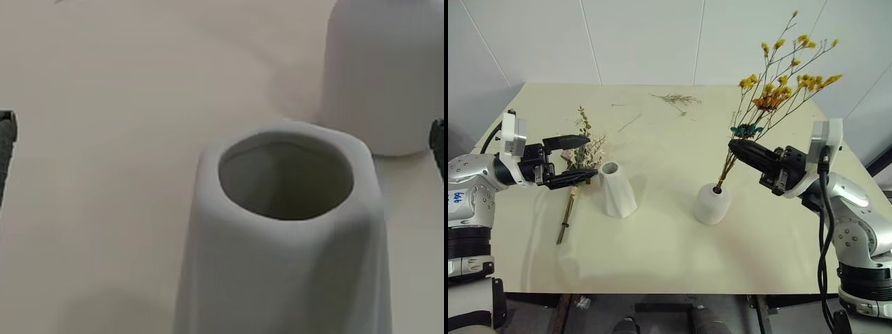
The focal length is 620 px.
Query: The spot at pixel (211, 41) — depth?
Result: Approximately 41.8cm
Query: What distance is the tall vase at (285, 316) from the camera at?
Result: Approximately 12.3cm
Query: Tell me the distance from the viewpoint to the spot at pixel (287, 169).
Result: Approximately 14.7cm
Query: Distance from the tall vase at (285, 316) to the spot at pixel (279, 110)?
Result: Approximately 24.0cm
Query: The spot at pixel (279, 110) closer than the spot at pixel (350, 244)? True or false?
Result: False
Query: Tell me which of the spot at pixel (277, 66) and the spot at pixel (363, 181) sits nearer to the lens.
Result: The spot at pixel (363, 181)
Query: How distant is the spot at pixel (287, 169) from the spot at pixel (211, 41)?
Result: Approximately 28.5cm
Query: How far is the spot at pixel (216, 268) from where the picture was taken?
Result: Approximately 12.4cm
